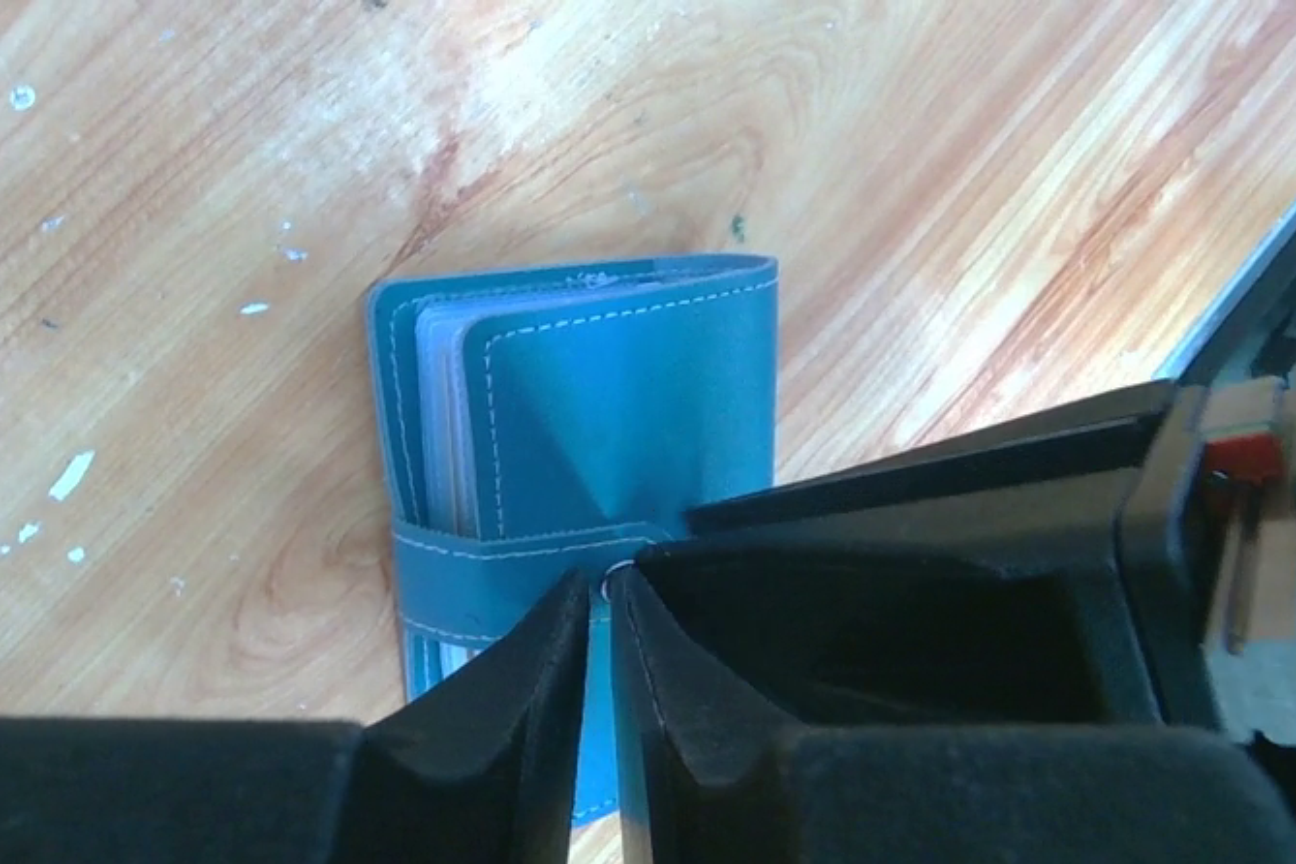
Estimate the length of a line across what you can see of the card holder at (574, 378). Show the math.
Physical size ≈ 7.6 cm
Edge pixels: (388, 490), (772, 454)
Apparent size = sqrt((772 - 388)^2 + (490 - 454)^2) = 386 px
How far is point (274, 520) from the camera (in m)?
0.147
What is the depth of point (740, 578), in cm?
12.8
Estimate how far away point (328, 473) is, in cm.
15.0
